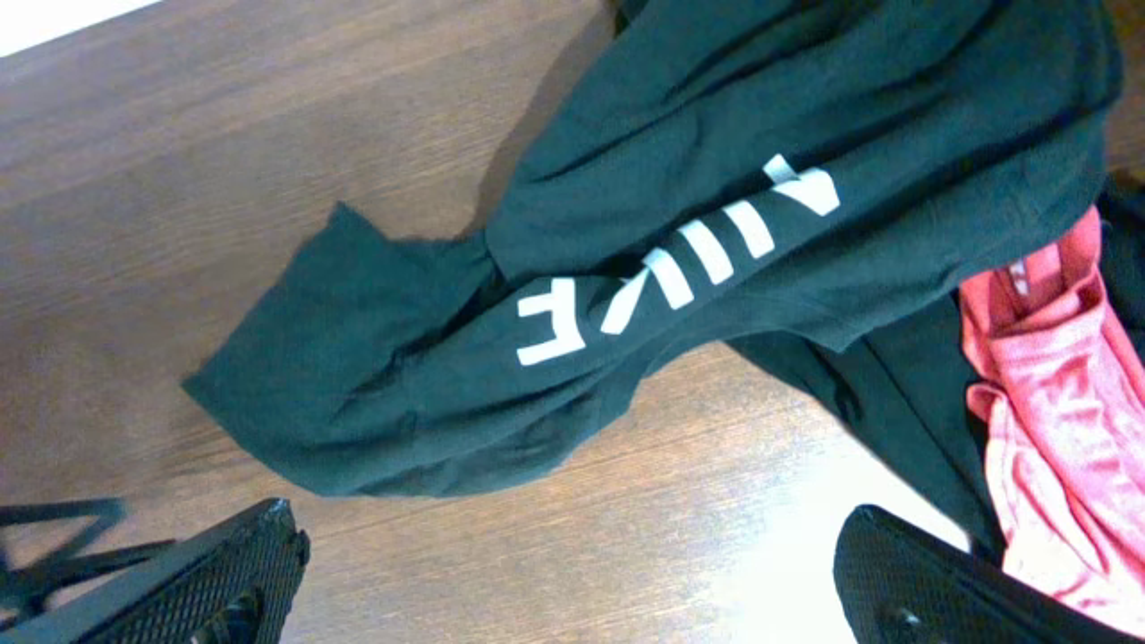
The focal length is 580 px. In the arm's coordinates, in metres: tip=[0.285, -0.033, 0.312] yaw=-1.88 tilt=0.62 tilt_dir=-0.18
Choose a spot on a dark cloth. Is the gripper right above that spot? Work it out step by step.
Dark cloth: at (432, 360)
Going straight down, the gripper lands at: (611, 453)
Error right in the picture: about -0.123 m
Error up in the picture: about 0.064 m
Picture right, in the arm's axes = (cos(yaw), sin(yaw)) = (cos(-1.88), sin(-1.88)) = (-0.304, -0.953)
Picture up, in the arm's axes = (-sin(yaw), cos(yaw)) = (0.953, -0.304)
Move = error right * picture right + error up * picture up = -0.123 * (-0.304, -0.953) + 0.064 * (0.953, -0.304) = (0.098, 0.098) m
New position = tip + move = (0.285, -0.033) + (0.098, 0.098) = (0.383, 0.065) m
Distance to move = sqrt(0.098^2 + 0.098^2) = 0.139 m
Lined up (within 0.02 m)? 0.139 >= 0.02, so no
